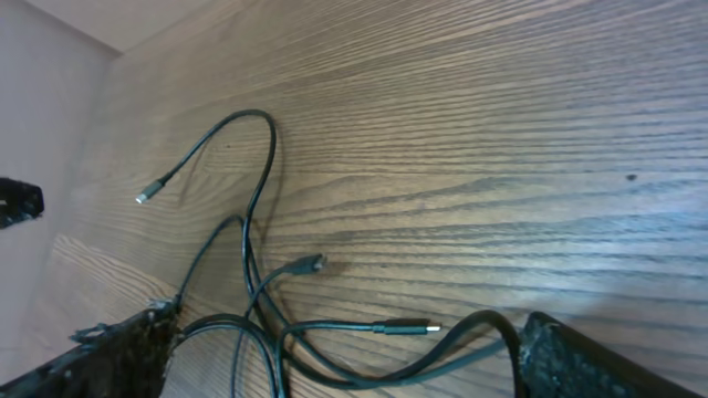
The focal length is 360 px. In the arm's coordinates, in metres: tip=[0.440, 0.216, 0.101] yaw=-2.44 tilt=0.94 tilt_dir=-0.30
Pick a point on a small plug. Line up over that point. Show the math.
Small plug: at (394, 326)
Spot straight below the gripper: (481, 323)
Error right in the picture ≈ -0.050 m
Error up in the picture ≈ -0.003 m
Picture right, in the arm's axes = (cos(yaw), sin(yaw)) = (cos(-2.44), sin(-2.44)) = (-0.764, -0.645)
Picture up, in the arm's axes = (-sin(yaw), cos(yaw)) = (0.645, -0.764)
Move = error right · picture right + error up · picture up = -0.050 · (-0.764, -0.645) + (-0.003) · (0.645, -0.764) = (0.036, 0.035) m
Goal = tip + move = (0.440, 0.216) + (0.036, 0.035) = (0.476, 0.251) m
Distance to move = √(0.036² + 0.035²) = 0.050 m
Lined up already (within 0.02 m)? 0.050 ≥ 0.02, so no
